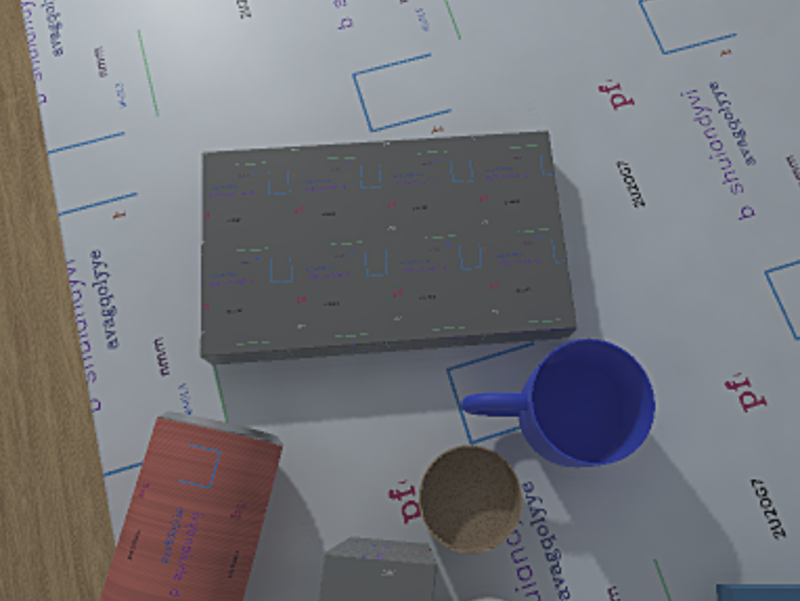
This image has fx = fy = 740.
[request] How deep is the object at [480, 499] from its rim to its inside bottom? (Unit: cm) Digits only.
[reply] 2.5
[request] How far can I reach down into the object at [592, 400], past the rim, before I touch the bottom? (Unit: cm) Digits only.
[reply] 5.9
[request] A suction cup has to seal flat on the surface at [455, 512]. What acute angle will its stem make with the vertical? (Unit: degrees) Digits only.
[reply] 0
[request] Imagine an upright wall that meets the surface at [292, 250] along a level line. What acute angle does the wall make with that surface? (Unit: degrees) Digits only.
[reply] 90
